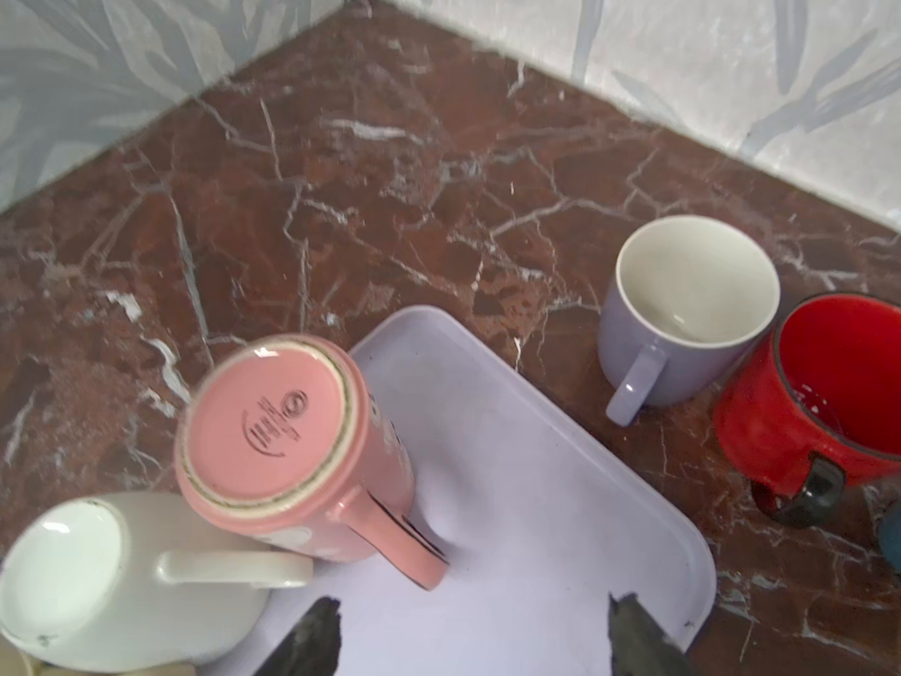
The horizontal direction the white mug at (127,587) must move in the image to reach the lavender mug at (691,302) is right.
Given the tray at (475,664) and the red mug at (849,398), the object closer to the gripper's fingertips is the tray.
the on-screen vertical direction for getting the lavender mug at (691,302) to the white mug at (127,587) is down
Left/right direction to push the pink ghost-print mug at (292,459) to the tray at (475,664): right.
the white mug at (127,587) is the destination; in depth from the camera, the red mug at (849,398) goes closer
For the white mug at (127,587) versus the pink ghost-print mug at (292,459) in the camera frame, the vertical direction is down.
the depth move for the red mug at (849,398) to reach the pink ghost-print mug at (292,459), relative to the camera, is closer
